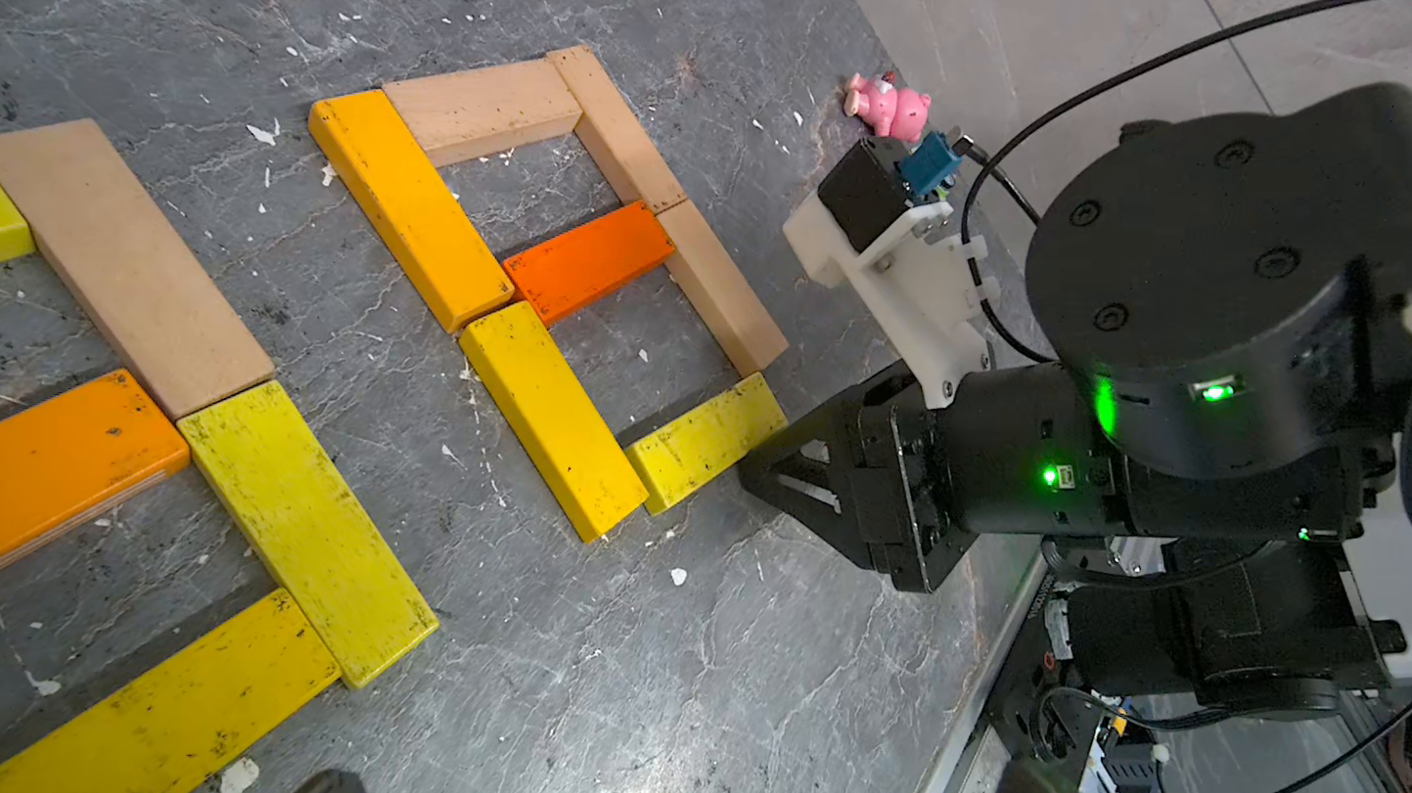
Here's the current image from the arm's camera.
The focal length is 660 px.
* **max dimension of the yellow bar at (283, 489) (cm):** 8.8
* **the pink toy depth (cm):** 48.8
